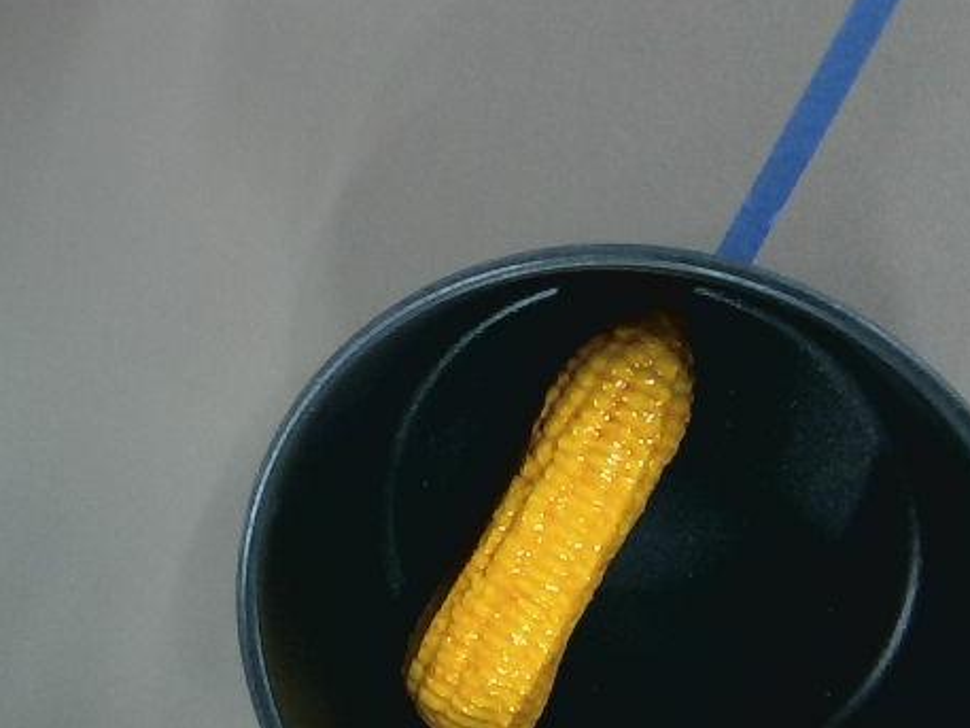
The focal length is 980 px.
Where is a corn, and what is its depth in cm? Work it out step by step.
Location: (612, 423)
Edges: (501, 498), (612, 555)
Span in pixels = √((612 - 501)² + (555 - 498)²) = 125 px
Real span ≈ 3.1 cm
Depth = focal length × real span / span in pixels = 980 × 3.1 / 125 = 24.3 cm
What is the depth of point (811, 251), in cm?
26.5
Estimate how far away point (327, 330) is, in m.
0.311
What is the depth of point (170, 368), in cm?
32.9
